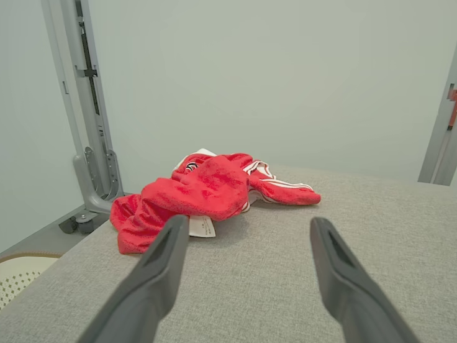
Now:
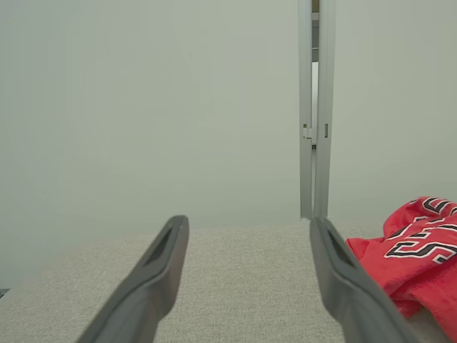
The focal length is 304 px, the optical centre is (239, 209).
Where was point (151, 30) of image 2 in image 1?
out of view
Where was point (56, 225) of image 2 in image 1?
[180, 146]
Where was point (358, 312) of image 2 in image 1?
on the gripper
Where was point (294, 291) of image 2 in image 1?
[428, 237]
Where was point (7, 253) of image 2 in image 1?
[135, 163]
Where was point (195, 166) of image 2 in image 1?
[319, 111]
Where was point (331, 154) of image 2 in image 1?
out of view
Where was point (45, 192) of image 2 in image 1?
[177, 114]
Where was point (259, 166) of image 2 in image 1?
[387, 122]
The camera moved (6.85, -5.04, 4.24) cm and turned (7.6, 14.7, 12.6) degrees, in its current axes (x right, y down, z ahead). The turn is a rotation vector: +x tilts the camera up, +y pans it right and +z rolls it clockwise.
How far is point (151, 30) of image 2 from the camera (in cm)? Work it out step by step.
Same point in image 1: out of view, so can't triangulate
Estimated depth ≈ 69.1 cm
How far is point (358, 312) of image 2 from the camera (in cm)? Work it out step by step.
Same point in image 1: it moves with the camera, so can't triangulate
Estimated depth ≈ 7.6 cm
